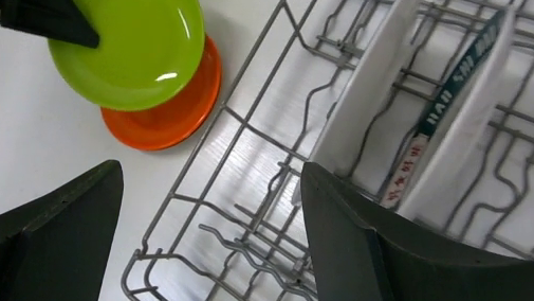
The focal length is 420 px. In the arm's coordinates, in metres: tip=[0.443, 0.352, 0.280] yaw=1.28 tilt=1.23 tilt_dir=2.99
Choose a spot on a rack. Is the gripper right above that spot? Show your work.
Rack: pixel (220, 271)
Where the gripper would land: (323, 226)
Gap right in the image ≈ -0.101 m
Gap up in the image ≈ -0.040 m
Image right, in the arm's axes = (cos(yaw), sin(yaw)) = (cos(1.28), sin(1.28)) = (0.287, 0.958)
Image up, in the arm's axes = (-sin(yaw), cos(yaw)) = (-0.958, 0.287)
Move = gap right * image right + gap up * image up = -0.101 * (0.287, 0.958) + (-0.040) * (-0.958, 0.287) = (0.009, -0.108) m
Target = tip + move = (0.443, 0.352) + (0.009, -0.108) = (0.452, 0.244) m
Distance to move = sqrt(0.009^2 + (-0.108)^2) = 0.108 m
Lined up (within 0.02 m)? 0.108 >= 0.02, so no
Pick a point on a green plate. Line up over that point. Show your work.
Green plate: pixel (143, 9)
Where the gripper would land: (323, 226)
Gap right in the image ≈ -0.144 m
Gap up in the image ≈ 0.202 m
Image right, in the arm's axes = (cos(yaw), sin(yaw)) = (cos(1.28), sin(1.28)) = (0.287, 0.958)
Image up, in the arm's axes = (-sin(yaw), cos(yaw)) = (-0.958, 0.287)
Move = gap right * image right + gap up * image up = -0.144 * (0.287, 0.958) + 0.202 * (-0.958, 0.287) = (-0.235, -0.080) m
Target = tip + move = (0.443, 0.352) + (-0.235, -0.080) = (0.208, 0.272) m
Distance to move = sqrt((-0.235)^2 + (-0.080)^2) = 0.248 m
Already lined up (within 0.02 m)? 0.248 >= 0.02, so no
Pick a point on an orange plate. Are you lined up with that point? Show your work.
Orange plate: pixel (161, 126)
Where the gripper would land: (323, 226)
Gap right in the image ≈ -0.162 m
Gap up in the image ≈ 0.107 m
Image right, in the arm's axes = (cos(yaw), sin(yaw)) = (cos(1.28), sin(1.28)) = (0.287, 0.958)
Image up, in the arm's axes = (-sin(yaw), cos(yaw)) = (-0.958, 0.287)
Move = gap right * image right + gap up * image up = -0.162 * (0.287, 0.958) + 0.107 * (-0.958, 0.287) = (-0.149, -0.124) m
Target = tip + move = (0.443, 0.352) + (-0.149, -0.124) = (0.294, 0.228) m
Distance to move = sqrt((-0.149)^2 + (-0.124)^2) = 0.194 m
Lined up (within 0.02 m)? 0.194 >= 0.02, so no
